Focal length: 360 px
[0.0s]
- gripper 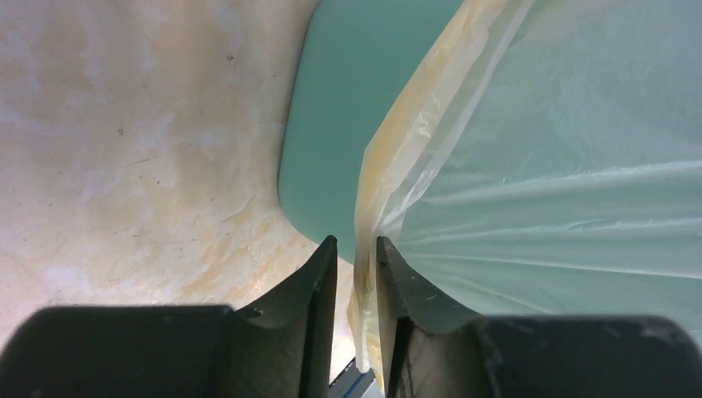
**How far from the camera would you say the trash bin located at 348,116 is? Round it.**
20 cm

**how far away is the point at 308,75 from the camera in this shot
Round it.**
21 cm

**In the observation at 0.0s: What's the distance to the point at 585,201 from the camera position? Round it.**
22 cm

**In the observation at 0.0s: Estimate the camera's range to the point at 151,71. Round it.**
15 cm

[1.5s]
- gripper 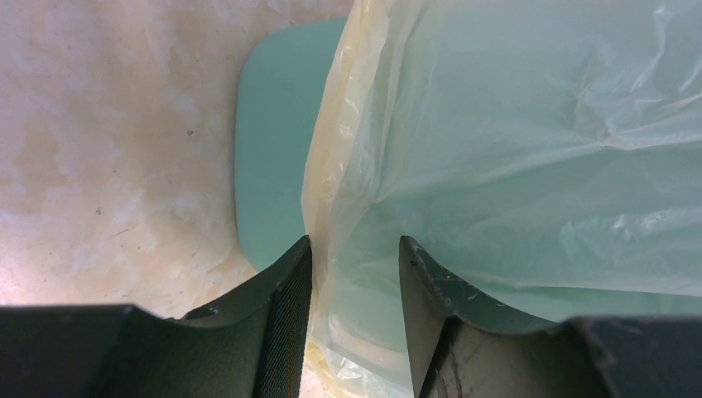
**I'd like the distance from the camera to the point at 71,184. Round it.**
17 cm

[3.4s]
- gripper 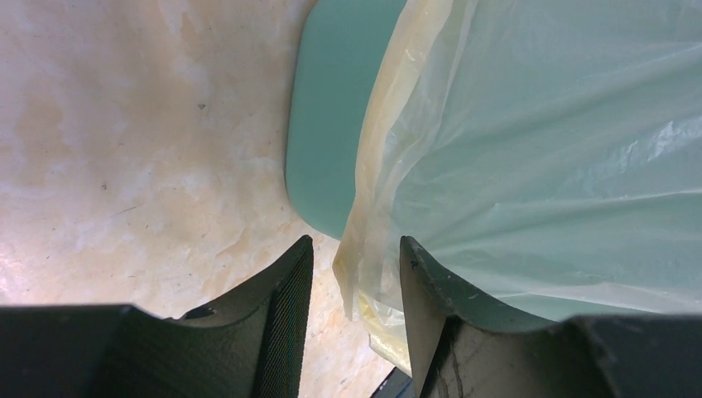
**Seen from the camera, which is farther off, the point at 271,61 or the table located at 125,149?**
The point at 271,61

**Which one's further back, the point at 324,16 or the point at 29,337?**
The point at 324,16

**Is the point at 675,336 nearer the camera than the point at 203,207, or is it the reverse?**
The point at 675,336

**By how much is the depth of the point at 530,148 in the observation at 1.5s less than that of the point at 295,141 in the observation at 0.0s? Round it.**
7 cm

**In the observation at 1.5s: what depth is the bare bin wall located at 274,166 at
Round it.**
22 cm

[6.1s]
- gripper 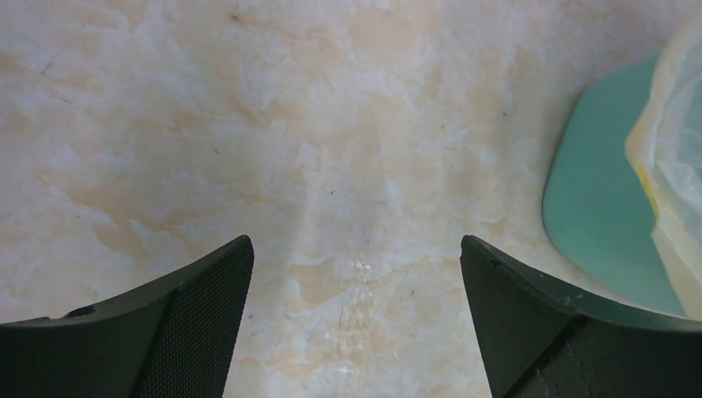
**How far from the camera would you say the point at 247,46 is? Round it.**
22 cm

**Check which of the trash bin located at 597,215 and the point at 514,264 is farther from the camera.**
The trash bin located at 597,215

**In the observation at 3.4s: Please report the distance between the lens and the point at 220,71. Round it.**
20 cm

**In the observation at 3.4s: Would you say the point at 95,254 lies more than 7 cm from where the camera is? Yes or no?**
Yes

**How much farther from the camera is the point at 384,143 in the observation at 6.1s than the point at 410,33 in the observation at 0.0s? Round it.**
7 cm

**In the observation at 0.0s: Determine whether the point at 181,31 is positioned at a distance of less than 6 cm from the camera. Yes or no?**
No

